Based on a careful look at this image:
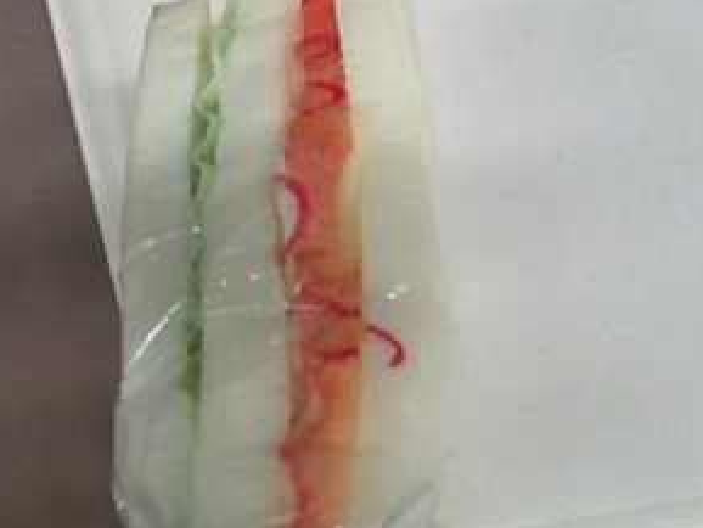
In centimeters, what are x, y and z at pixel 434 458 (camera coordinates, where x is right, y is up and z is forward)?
(1.1, -2.6, 13.0)

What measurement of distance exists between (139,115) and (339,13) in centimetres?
4.1

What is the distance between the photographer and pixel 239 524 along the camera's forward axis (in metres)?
0.122

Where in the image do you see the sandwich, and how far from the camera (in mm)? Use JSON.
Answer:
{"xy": [288, 354], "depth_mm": 134}

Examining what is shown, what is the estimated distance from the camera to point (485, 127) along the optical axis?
0.269 metres

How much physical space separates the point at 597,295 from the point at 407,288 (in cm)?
15.3

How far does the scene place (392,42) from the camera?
164mm

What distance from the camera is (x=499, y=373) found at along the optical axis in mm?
284

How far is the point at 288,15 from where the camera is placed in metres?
0.173

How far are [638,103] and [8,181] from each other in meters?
0.186

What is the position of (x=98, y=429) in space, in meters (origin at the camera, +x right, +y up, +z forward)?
(-0.078, -0.050, 0.296)

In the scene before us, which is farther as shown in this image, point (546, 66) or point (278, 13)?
point (546, 66)

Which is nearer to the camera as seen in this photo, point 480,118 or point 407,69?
point 407,69

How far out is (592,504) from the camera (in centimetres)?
29.2

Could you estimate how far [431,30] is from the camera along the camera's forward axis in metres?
0.264

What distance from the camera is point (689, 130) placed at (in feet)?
0.876

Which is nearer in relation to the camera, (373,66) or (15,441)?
(373,66)

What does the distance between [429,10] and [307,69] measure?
0.110m
